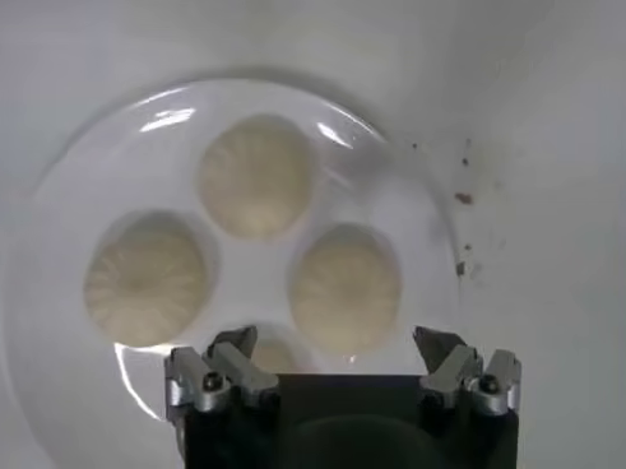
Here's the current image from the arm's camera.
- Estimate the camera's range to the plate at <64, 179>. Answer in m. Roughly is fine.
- The camera is 0.29 m from the plate at <64, 179>.
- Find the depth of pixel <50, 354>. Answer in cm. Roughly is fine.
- Roughly 29 cm.
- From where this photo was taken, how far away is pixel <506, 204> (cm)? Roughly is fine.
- Depth: 32 cm.
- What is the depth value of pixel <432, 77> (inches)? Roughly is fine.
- I'd say 13 in.
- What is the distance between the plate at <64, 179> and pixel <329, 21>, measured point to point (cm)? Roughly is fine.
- Somewhere around 22 cm.
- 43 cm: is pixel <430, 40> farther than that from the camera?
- nope
